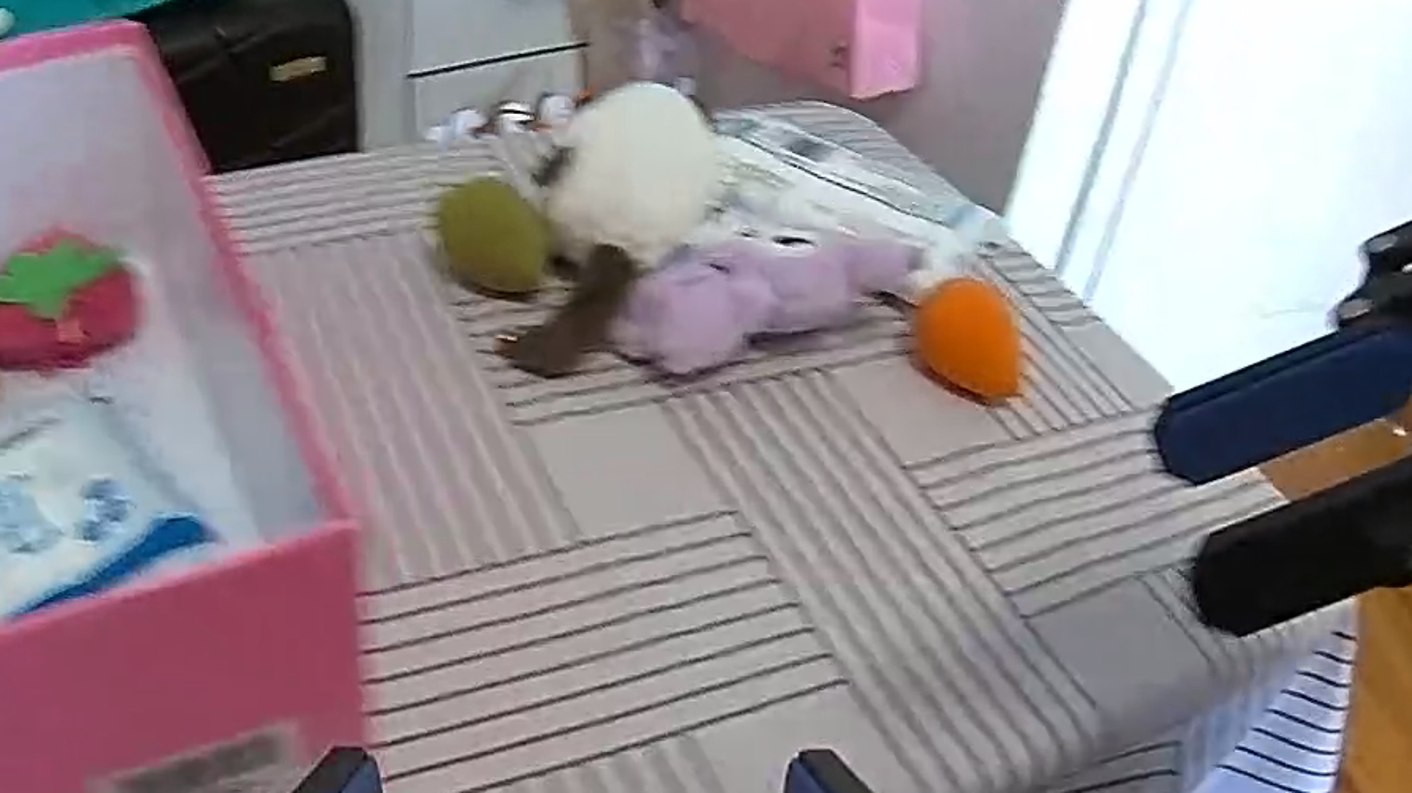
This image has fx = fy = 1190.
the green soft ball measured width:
0.045 m
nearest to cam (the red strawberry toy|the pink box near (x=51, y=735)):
the pink box
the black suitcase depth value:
1.007 m
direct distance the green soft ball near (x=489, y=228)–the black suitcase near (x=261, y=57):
0.676 m
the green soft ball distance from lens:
0.456 m
